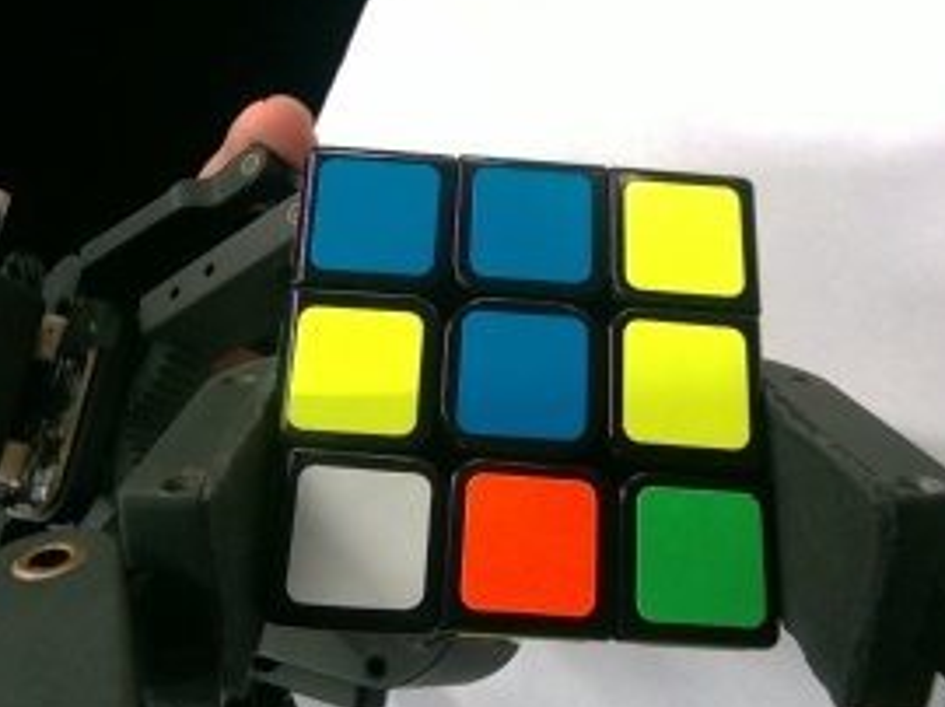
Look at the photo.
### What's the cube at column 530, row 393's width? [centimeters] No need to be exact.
Somewhere near 5 centimeters.

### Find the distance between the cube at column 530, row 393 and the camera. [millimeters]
It's 86 millimeters away.

